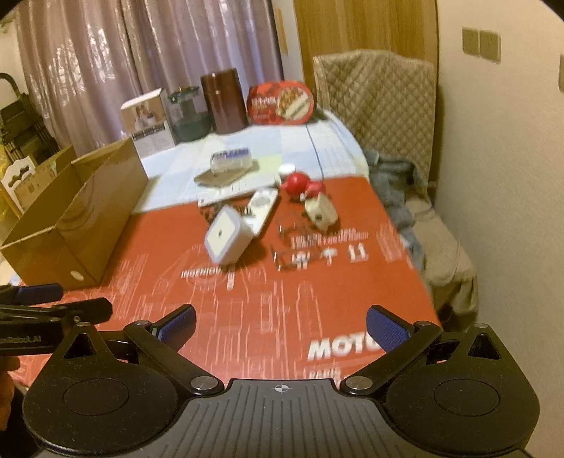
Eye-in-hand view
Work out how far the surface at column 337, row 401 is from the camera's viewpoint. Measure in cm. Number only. 5.1
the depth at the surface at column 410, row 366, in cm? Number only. 6.3
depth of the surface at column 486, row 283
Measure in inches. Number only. 26.5
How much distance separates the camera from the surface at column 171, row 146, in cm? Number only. 72.6
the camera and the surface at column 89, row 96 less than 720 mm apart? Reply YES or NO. NO.
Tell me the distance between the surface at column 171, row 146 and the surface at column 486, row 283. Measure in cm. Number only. 111.0
